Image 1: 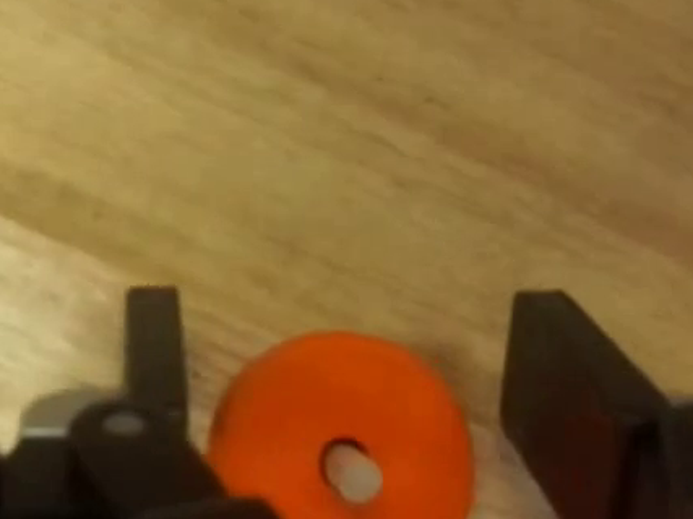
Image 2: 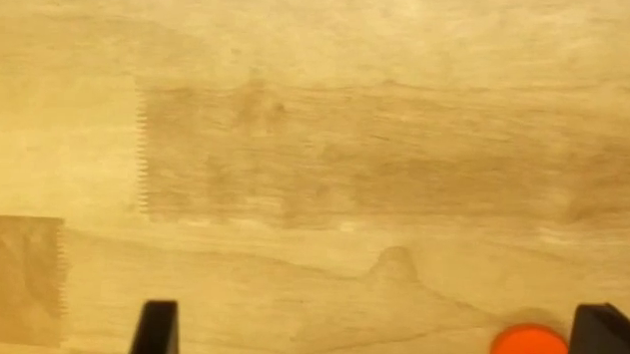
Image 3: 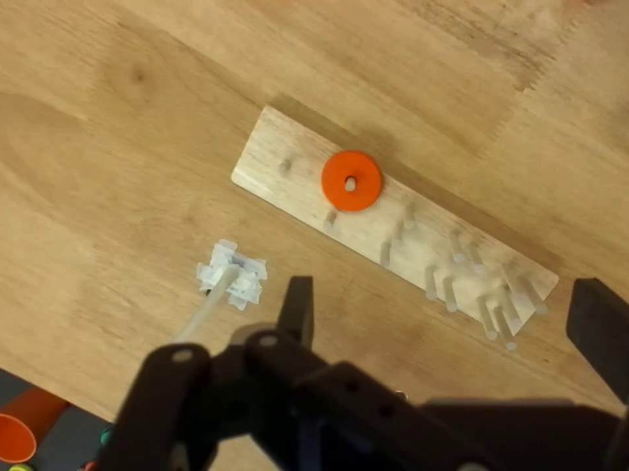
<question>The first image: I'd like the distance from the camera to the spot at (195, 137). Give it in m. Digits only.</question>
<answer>0.187</answer>
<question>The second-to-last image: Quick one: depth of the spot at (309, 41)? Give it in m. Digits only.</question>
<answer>0.372</answer>
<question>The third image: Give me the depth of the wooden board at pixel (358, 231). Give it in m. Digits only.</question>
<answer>0.310</answer>
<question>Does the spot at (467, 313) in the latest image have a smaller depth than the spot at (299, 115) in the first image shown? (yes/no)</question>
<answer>No.</answer>
